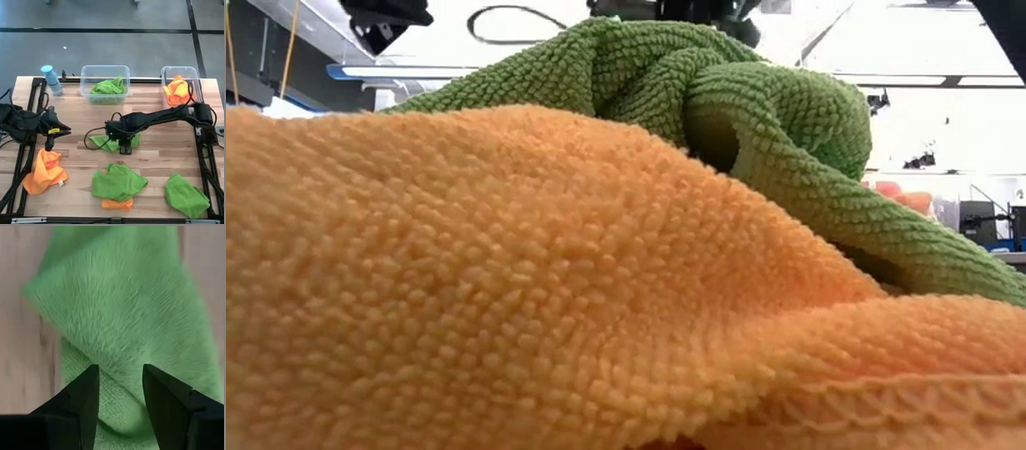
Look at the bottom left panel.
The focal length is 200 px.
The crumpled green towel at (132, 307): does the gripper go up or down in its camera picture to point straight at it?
Up.
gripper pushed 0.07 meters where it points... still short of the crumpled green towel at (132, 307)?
No.
